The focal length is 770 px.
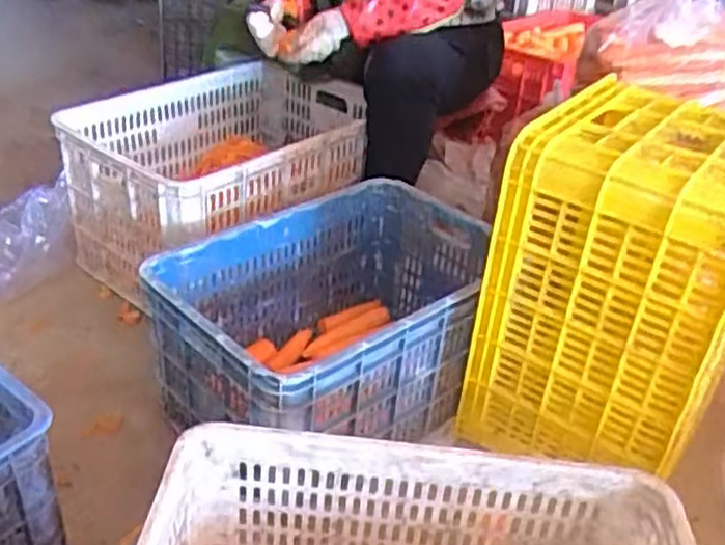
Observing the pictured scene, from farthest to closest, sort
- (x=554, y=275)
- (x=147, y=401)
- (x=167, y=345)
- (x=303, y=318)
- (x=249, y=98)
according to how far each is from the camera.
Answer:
(x=249, y=98)
(x=303, y=318)
(x=147, y=401)
(x=167, y=345)
(x=554, y=275)

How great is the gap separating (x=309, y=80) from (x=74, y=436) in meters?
0.982

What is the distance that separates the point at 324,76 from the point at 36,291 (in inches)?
30.94

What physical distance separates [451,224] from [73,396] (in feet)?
2.428

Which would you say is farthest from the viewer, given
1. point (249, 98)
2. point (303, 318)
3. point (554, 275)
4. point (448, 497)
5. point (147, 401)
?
point (249, 98)

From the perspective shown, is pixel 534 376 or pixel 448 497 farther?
pixel 534 376

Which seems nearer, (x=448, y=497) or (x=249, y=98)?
(x=448, y=497)

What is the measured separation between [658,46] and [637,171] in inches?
22.49

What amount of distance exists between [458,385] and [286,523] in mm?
436

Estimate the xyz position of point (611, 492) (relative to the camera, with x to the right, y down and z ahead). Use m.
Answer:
(0.269, 0.238, 0.842)

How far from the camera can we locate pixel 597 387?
106.1cm

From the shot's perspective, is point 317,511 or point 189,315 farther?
point 189,315

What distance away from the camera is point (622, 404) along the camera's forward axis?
3.431 ft

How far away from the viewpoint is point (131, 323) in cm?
149.7

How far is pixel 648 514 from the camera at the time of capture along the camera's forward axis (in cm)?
84.1

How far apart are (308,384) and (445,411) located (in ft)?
1.169

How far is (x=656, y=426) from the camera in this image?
1.028m

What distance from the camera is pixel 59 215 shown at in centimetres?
160.3

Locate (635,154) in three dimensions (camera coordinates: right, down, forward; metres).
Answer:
(0.332, -0.144, 0.956)

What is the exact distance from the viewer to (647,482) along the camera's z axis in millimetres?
826

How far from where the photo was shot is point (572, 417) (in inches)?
43.38

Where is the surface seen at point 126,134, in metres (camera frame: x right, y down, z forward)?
(-0.515, -0.300, 1.662)

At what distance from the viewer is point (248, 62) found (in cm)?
183.3
